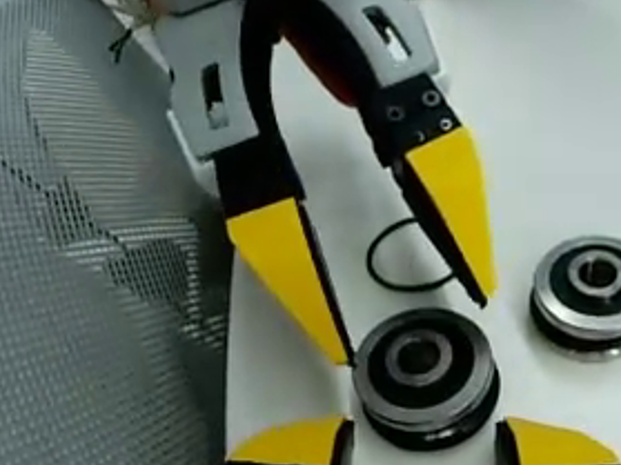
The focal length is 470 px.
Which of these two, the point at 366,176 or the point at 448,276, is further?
the point at 366,176

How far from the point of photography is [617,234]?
15.3 cm

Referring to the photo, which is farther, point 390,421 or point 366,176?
point 366,176

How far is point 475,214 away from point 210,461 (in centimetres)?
14.2

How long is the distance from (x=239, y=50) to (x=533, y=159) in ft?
0.48

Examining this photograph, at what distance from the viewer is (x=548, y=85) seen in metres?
0.25

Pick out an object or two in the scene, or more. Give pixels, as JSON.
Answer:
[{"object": "loose black rubber ring", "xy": [381, 256]}]

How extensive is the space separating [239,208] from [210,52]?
5.3 centimetres

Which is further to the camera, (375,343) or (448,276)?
(448,276)

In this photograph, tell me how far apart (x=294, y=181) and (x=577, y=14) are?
0.34 metres

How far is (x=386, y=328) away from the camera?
0.14 m

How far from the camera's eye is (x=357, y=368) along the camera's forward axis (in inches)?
5.51

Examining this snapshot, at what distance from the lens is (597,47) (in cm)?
27.0

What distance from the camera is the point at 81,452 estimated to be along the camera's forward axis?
134mm

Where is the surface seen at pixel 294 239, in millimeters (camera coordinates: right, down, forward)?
(-4, 2, 128)

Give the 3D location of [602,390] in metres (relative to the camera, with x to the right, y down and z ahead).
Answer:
(0.083, 0.050, 0.116)

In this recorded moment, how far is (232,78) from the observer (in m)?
0.14

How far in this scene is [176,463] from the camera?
163mm
